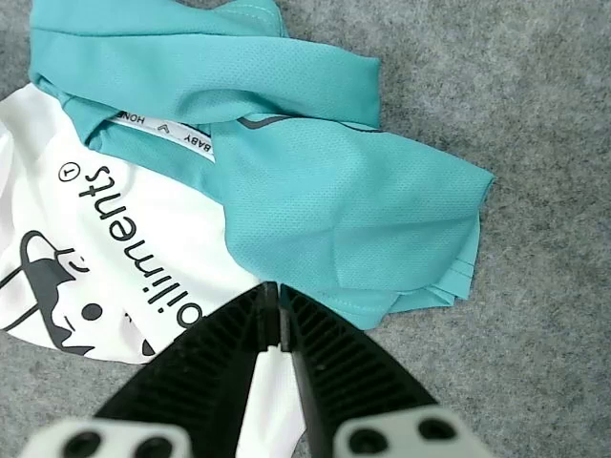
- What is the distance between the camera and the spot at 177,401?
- 8.3 cm.
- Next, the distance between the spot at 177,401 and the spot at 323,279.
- 13.3 cm.
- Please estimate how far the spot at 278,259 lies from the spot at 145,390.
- 11.5 cm.
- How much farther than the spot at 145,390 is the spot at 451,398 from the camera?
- 18.3 cm.
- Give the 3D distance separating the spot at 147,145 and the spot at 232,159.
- 4.9 cm.
